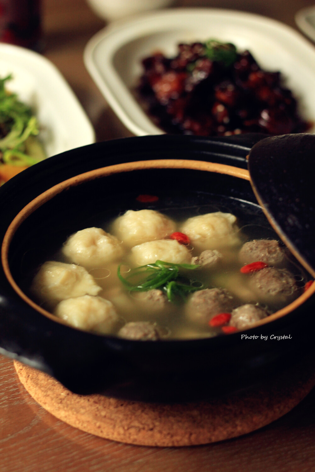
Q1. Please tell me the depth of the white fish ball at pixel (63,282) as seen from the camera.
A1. The depth is 41 cm.

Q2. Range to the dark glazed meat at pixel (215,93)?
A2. Maybe 69 cm.

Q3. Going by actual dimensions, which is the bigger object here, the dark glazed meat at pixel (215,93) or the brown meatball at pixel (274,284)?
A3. Probably the dark glazed meat.

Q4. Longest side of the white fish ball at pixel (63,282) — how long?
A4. 4 cm.

